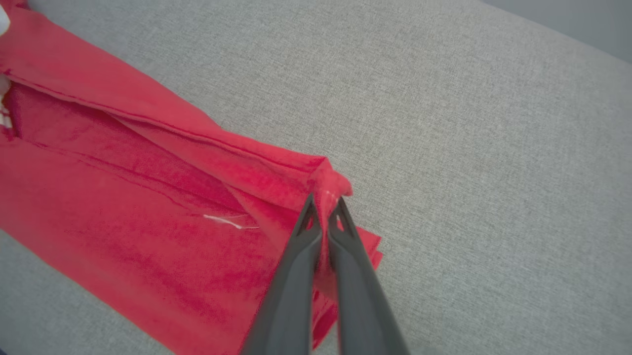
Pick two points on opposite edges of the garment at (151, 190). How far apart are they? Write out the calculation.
Real size ≈ 15.0 cm
Edge pixels: (96, 296), (195, 107)
Size in the image = √((195 - 96)² + (296 - 107)²) = 213 px
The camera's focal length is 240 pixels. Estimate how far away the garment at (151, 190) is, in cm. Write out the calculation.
Distance from the camera = focal length × real size / size in the image = 240 × 15.0 / 213 = 16.9 cm
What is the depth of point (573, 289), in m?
0.16
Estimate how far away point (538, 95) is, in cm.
20.3
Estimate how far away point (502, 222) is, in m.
0.17
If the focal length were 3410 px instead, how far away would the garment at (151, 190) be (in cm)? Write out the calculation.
Distance from the camera = focal length × real size / size in the image = 3410 × 15.0 / 213 = 240.1 cm
